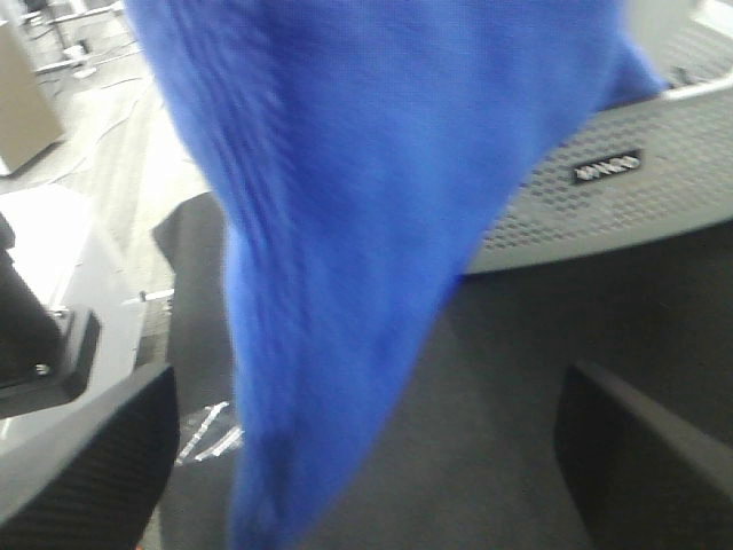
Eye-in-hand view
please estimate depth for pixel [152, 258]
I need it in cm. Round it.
152 cm.
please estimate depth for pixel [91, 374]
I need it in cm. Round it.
46 cm.
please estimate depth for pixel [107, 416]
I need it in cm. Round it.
9 cm.
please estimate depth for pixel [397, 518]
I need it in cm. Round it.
35 cm.
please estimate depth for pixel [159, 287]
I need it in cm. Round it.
140 cm.
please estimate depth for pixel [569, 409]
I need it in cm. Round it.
11 cm.
